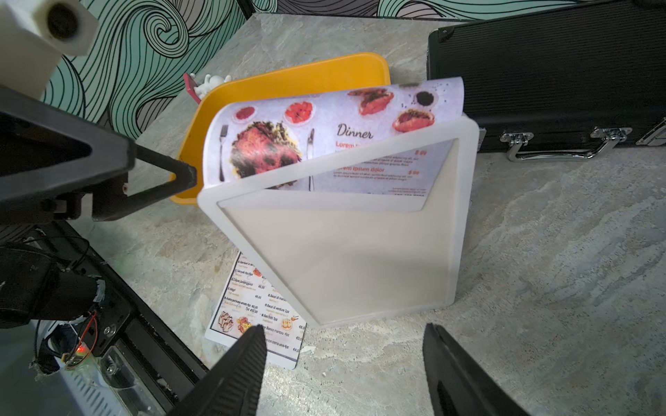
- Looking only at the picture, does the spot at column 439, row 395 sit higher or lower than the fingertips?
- Lower
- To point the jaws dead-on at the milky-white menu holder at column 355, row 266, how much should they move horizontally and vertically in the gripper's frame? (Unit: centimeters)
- Right by 1.3 cm and down by 4.3 cm
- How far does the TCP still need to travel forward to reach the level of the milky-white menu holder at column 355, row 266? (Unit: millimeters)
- 94 mm
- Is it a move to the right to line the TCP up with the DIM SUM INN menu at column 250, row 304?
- No
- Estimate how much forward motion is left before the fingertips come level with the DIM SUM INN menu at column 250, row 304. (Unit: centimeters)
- 16.7 cm
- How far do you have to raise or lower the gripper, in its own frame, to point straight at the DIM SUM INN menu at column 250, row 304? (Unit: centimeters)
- Down by 16.7 cm
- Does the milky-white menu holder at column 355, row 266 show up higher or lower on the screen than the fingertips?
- Higher
